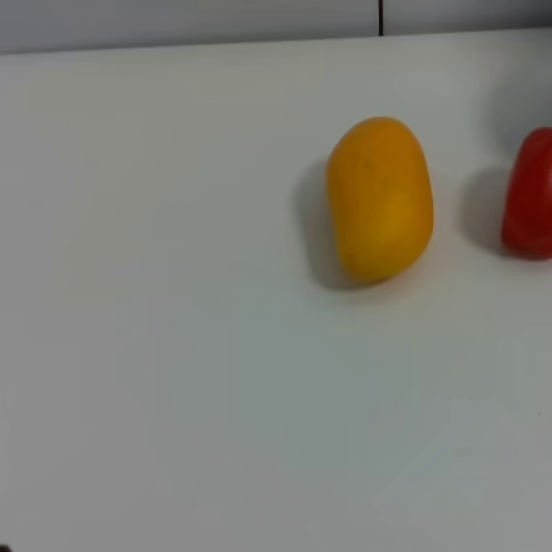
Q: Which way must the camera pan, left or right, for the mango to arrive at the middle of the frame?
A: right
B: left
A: A
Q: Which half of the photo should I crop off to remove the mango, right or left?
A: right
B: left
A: A
